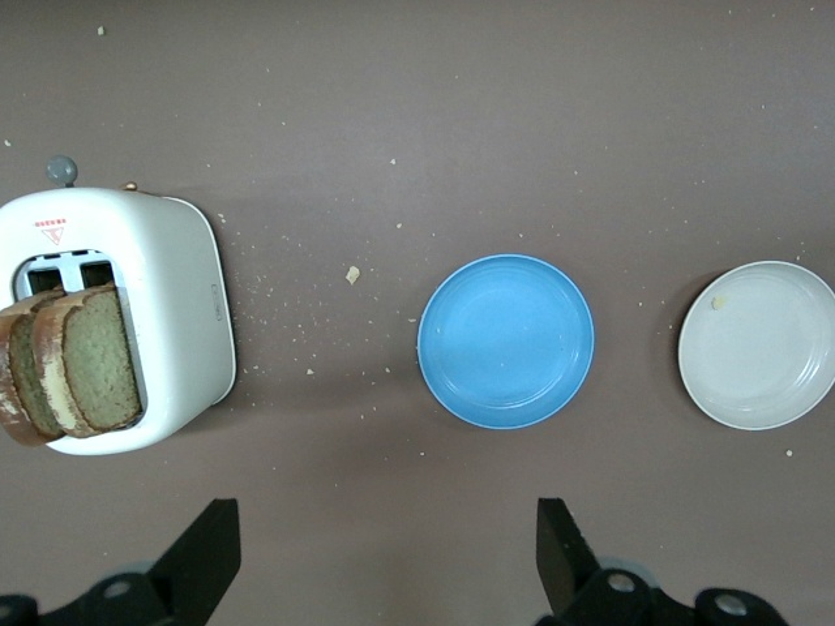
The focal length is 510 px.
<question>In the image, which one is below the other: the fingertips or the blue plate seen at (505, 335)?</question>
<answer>In the image, the fingertips are below the blue plate seen at (505, 335).</answer>
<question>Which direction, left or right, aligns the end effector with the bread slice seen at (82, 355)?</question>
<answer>My answer: left.</answer>
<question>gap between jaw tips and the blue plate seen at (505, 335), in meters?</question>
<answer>The fingertips are 0.429 meters from the blue plate seen at (505, 335).</answer>
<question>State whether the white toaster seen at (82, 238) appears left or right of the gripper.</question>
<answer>Left, judging by the image.</answer>
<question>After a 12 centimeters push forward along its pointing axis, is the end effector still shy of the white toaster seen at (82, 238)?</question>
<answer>yes</answer>
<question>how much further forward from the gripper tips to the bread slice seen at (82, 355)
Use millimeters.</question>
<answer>Around 197 millimeters to go.</answer>
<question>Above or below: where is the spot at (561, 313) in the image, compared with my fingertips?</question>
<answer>The spot at (561, 313) appears above the fingertips in the image.</answer>
